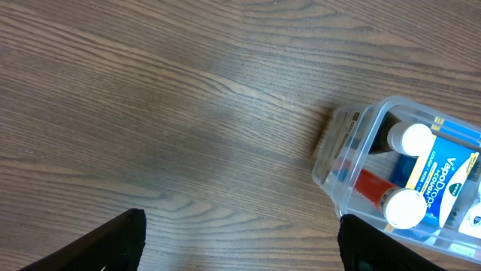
**How far past the fingertips, in the pointing direction, is the white cap @ (409, 136)? Use cm.**
12.0 cm

**Tell me if the white cap @ (409, 136) is further right than the fingers.**
Yes

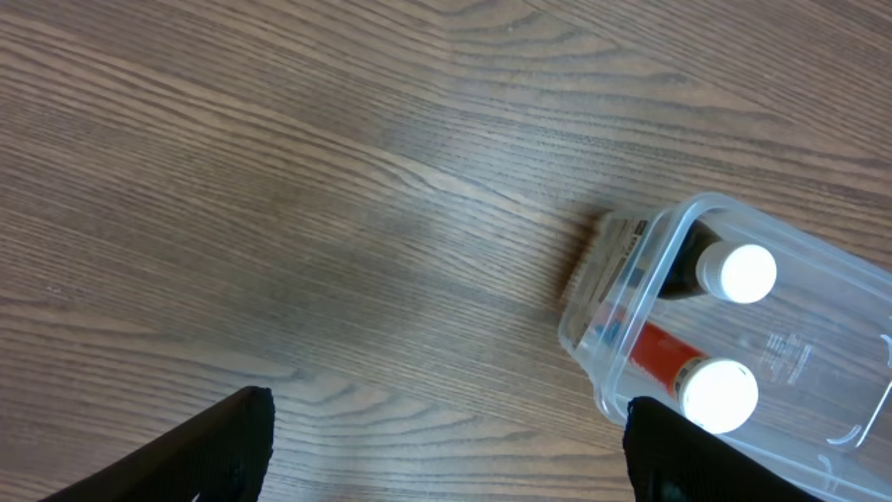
**How far past the fingertips, in the pointing direction, is the dark bottle @ (726, 269)? Use cm.**
12.4 cm

**Tell me if the dark bottle @ (726, 269) is further right than the fingers.**
Yes

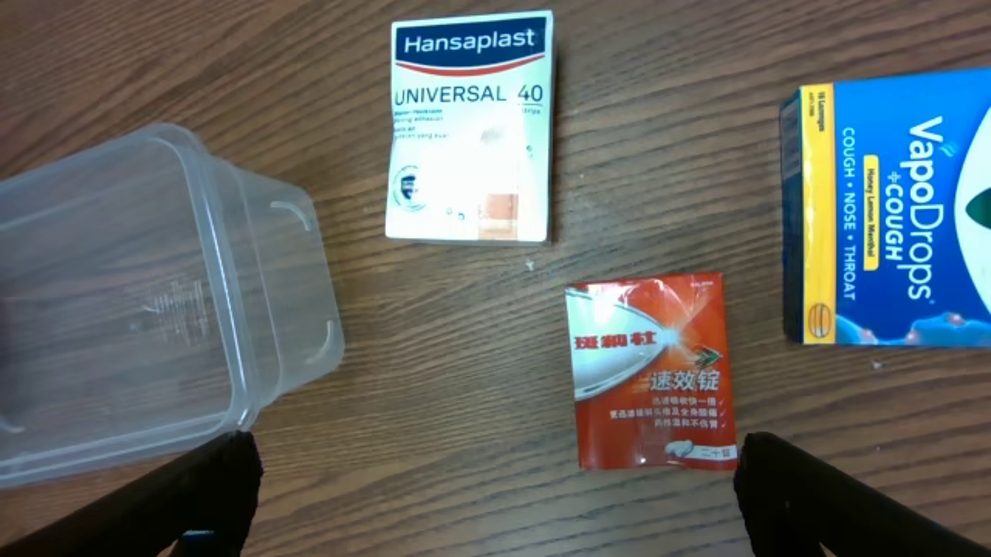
**How far past the fingertips, in the pointing direction, is the white Hansaplast box @ (473, 62)? Use cm.**
18.3 cm

